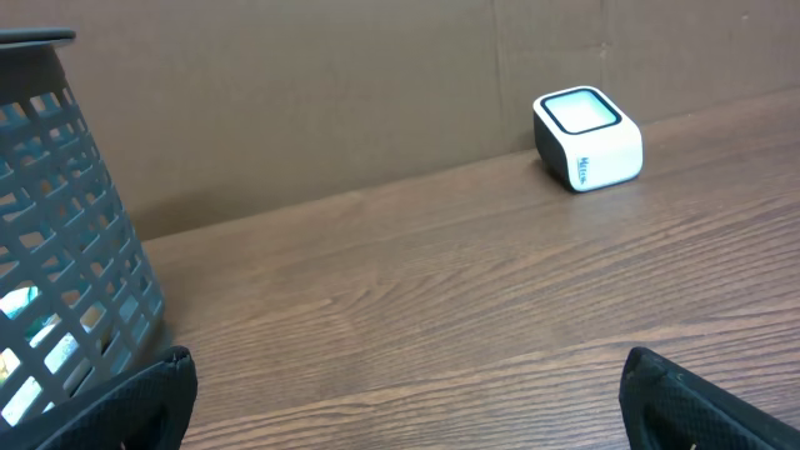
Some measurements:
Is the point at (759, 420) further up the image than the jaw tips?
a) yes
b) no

b)

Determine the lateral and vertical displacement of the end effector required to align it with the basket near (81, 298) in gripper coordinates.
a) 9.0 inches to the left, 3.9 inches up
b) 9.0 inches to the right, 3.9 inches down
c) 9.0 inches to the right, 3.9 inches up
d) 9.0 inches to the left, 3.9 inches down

d)

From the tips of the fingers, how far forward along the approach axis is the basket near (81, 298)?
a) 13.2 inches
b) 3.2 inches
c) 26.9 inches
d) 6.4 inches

d)

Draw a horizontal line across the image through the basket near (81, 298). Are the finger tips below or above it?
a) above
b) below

b)

